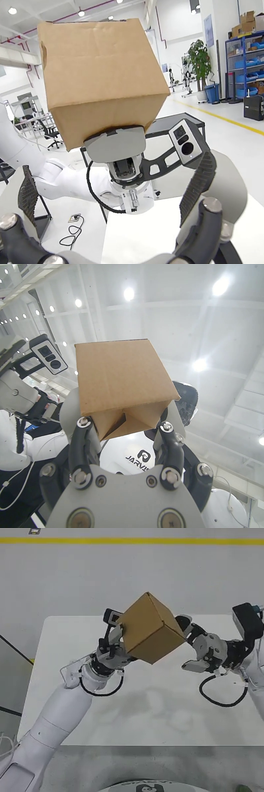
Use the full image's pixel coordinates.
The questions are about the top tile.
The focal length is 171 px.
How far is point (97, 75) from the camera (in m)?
0.11
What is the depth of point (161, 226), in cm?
63.1
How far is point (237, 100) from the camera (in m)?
4.21
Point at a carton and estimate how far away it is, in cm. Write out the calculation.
Location: (99, 67)
Opposite edges: (45, 88), (157, 60)
Size in the image = sqrt((157 - 45)^2 + (88 - 60)^2) = 115 px
True size ≈ 7.8 cm
Depth = focal length * true size / size in the image = 171 * 7.8 / 115 = 11.6 cm
